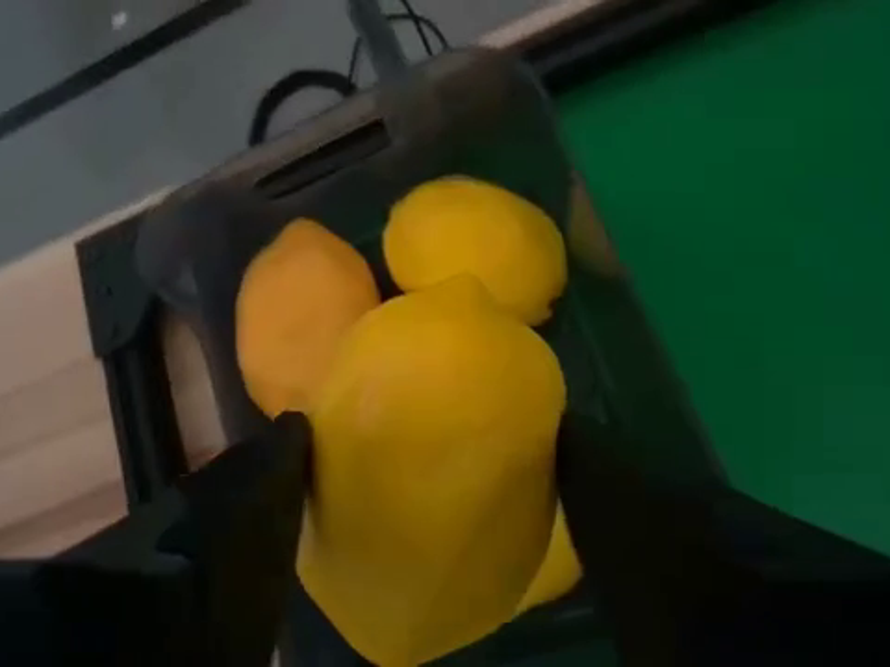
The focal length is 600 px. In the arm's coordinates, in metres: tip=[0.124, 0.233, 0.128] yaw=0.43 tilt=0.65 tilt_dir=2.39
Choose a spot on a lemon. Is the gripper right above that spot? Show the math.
Lemon: pixel (434, 465)
Where the gripper would land: (438, 443)
Gap right in the image ≈ 0.001 m
Gap up in the image ≈ -0.004 m
Image right, in the arm's axes = (cos(yaw), sin(yaw)) = (cos(0.43), sin(0.43)) = (0.909, 0.417)
Image up, in the arm's axes = (-sin(yaw), cos(yaw)) = (-0.417, 0.909)
Move = gap right × image right + gap up × image up = 0.001 × (0.909, 0.417) + (-0.004) × (-0.417, 0.909) = (0.003, -0.003) m
Goal = tip + move = (0.124, 0.233) + (0.003, -0.003) = (0.127, 0.230) m
Distance to move = √(0.003² + (-0.003)²) = 0.004 m
Lined up (within 0.02 m)? 0.004 < 0.02, so yes
